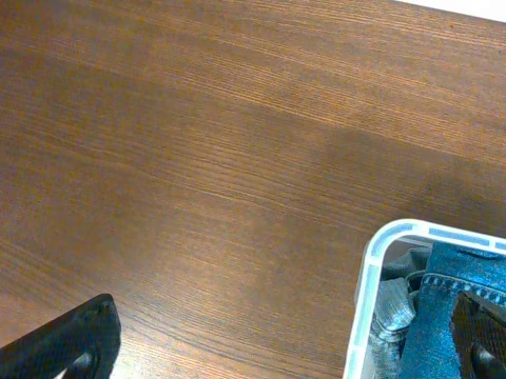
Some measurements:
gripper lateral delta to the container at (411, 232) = 8.0 cm to the right.
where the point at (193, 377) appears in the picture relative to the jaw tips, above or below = Below.
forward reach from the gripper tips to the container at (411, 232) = 11.5 cm.
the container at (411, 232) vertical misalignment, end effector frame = 4.9 cm down.
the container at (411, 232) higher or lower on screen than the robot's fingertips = Higher.
